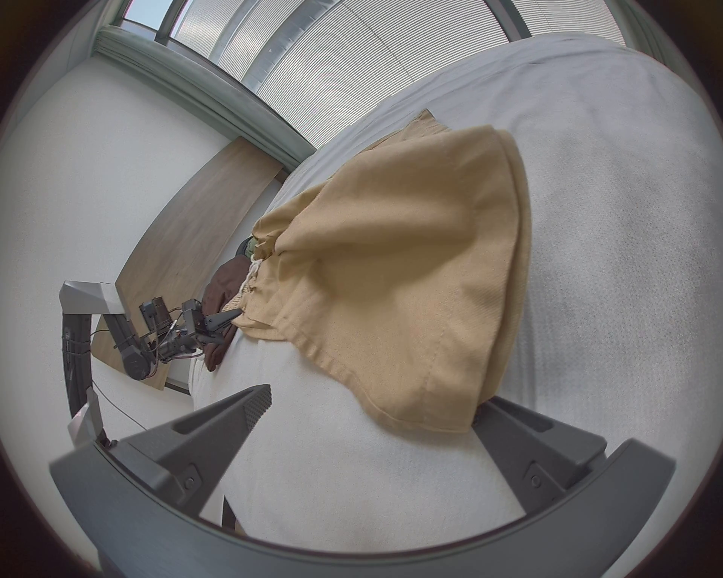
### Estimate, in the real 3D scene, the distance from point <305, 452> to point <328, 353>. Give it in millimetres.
85 millimetres.

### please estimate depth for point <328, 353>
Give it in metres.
0.156 metres.

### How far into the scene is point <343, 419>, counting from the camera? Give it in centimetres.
12.1 centimetres.

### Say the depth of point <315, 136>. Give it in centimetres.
105.4 centimetres.

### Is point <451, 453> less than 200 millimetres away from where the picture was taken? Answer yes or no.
Yes.

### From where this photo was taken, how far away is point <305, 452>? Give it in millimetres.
125 millimetres.

